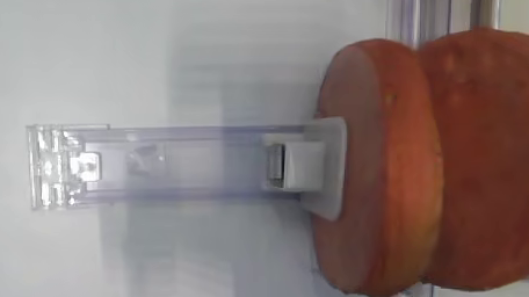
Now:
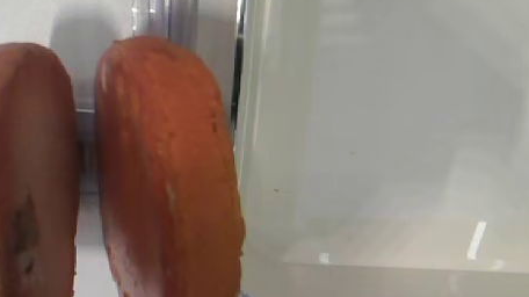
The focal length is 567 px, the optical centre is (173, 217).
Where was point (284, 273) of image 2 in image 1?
hidden
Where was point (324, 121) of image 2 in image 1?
hidden
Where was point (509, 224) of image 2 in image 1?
out of view
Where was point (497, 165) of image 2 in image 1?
out of view
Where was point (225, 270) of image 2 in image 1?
out of view
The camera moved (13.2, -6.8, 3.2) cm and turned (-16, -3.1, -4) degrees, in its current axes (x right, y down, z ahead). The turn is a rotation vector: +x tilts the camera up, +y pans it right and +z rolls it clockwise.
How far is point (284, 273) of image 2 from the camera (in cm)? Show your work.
In image 1: hidden, so can't triangulate
Depth by eye ≈ 22.9 cm
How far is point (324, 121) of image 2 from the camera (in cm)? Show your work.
In image 1: hidden, so can't triangulate
Depth by eye ≈ 20.8 cm
